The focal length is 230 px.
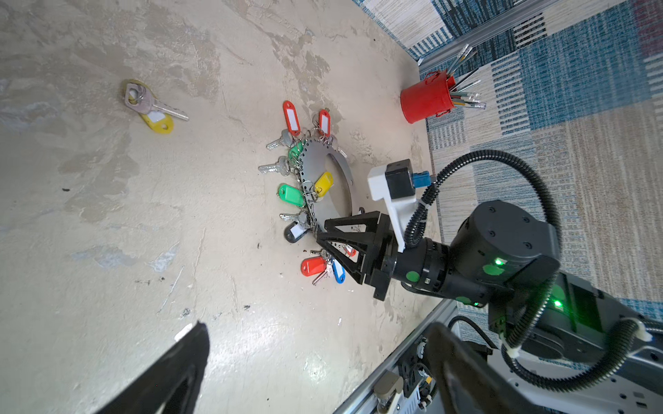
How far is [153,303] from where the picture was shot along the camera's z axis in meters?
0.21

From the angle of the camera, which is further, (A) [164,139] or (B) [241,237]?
(B) [241,237]

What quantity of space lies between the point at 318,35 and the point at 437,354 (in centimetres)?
46.7

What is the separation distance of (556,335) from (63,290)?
0.42 metres

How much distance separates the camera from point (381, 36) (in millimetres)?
601

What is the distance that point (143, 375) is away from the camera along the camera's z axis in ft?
0.22

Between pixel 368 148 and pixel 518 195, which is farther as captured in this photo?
pixel 518 195

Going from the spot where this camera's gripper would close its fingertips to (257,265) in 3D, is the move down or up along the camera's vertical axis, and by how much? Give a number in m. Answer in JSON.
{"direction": "down", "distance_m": 0.023}

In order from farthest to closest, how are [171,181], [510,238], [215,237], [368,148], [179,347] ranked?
[368,148] > [215,237] > [171,181] > [510,238] > [179,347]

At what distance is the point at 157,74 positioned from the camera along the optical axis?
0.23 m

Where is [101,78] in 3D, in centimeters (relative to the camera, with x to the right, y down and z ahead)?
(-18.6, -9.7, 19.8)

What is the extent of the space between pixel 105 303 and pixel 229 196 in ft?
0.44

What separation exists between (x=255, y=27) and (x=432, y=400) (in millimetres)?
798

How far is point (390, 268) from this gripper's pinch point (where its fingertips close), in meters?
0.18

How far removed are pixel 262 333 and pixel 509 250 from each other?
0.26 meters

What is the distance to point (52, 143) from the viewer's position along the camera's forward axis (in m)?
0.17

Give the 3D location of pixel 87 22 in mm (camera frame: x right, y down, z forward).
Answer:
(-196, -141, 196)

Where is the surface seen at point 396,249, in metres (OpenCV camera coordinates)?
(0.087, 0.052, 0.259)

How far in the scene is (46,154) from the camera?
0.17 m

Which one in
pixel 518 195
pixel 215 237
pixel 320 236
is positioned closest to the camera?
pixel 215 237

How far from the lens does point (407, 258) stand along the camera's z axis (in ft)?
0.88

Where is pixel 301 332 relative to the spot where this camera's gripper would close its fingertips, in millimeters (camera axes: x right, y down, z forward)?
(-22, 117, 219)

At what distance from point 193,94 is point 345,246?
0.28m

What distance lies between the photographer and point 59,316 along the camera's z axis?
0.17 meters

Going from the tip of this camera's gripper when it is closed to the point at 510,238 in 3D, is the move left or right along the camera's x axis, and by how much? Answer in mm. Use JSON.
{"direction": "right", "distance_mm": 168}

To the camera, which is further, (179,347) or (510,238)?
(510,238)

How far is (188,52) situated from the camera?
9.93 inches
